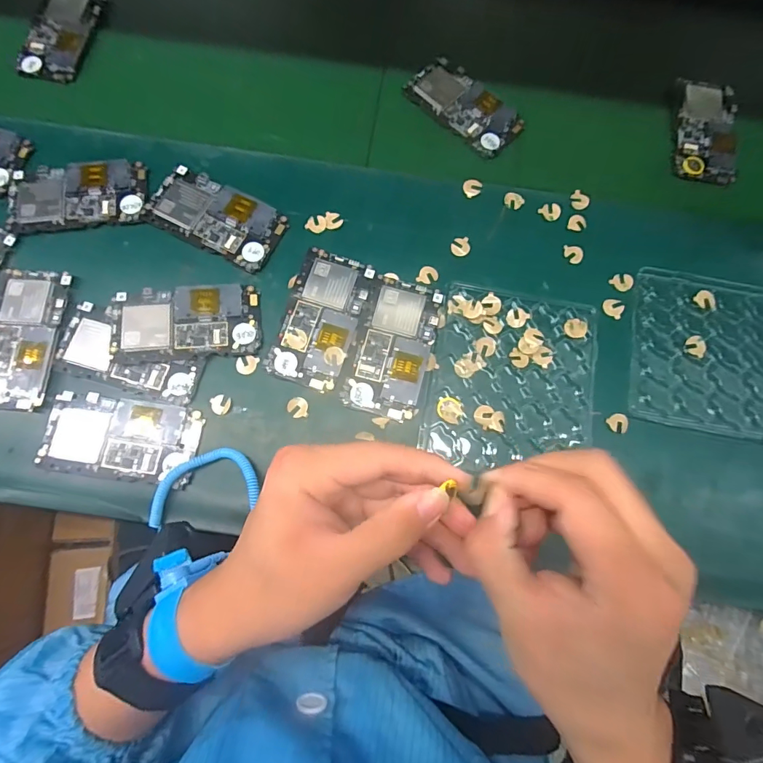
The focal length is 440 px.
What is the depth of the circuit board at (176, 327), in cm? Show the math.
Edges: (113, 325), (260, 317)
True size ≈ 13.1 cm
Size in the image = sqrt((260 - 113)^2 + (325 - 317)^2) = 147 px
Depth = focal length * true size / size in the image = 440 * 13.1 / 147 = 39.2 cm
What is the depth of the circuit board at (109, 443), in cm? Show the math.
Edges: (45, 428), (197, 451)
True size ≈ 12.9 cm
Size in the image = sqrt((197 - 45)^2 + (451 - 428)^2) = 154 px
Depth = focal length * true size / size in the image = 440 * 12.9 / 154 = 36.9 cm
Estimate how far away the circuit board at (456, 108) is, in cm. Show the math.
Edges: (418, 71), (510, 143)
True size ≈ 12.5 cm
Size in the image = sqrt((510 - 418)^2 + (143 - 71)^2) = 117 px
Depth = focal length * true size / size in the image = 440 * 12.5 / 117 = 47.0 cm
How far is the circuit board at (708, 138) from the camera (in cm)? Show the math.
Edges: (706, 83), (704, 182)
True size ≈ 10.6 cm
Size in the image = sqrt((706 - 704)^2 + (182 - 83)^2) = 99 px
Depth = focal length * true size / size in the image = 440 * 10.6 / 99 = 47.1 cm
